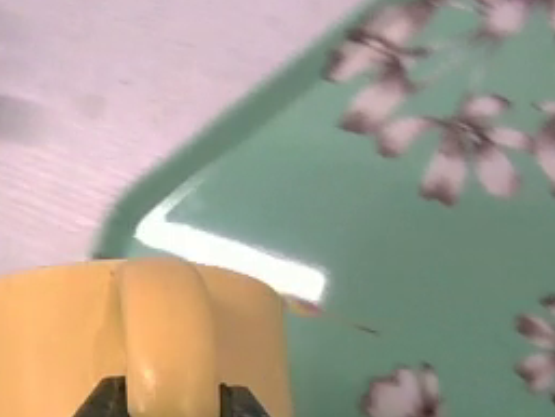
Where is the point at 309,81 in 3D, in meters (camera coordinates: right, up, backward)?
(0.013, 0.052, -0.367)

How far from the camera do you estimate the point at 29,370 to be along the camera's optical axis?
0.152 metres

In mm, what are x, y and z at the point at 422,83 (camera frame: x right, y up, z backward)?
(59, 51, -367)

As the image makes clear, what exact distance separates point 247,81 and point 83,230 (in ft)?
0.312

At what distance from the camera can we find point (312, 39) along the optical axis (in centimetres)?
37.4

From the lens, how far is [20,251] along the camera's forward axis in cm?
36.2

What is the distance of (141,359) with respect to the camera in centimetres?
12.8

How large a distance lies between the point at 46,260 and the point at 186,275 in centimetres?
23.5

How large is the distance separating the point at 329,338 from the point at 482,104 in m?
0.114

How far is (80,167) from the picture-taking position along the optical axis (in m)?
0.367

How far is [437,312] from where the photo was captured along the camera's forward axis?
35.1 cm

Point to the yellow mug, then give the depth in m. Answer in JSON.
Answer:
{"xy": [24, 366], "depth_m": 0.153}

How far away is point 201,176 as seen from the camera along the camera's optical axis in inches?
14.28

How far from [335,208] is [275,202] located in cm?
2.5

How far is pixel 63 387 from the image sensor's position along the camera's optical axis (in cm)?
15.0
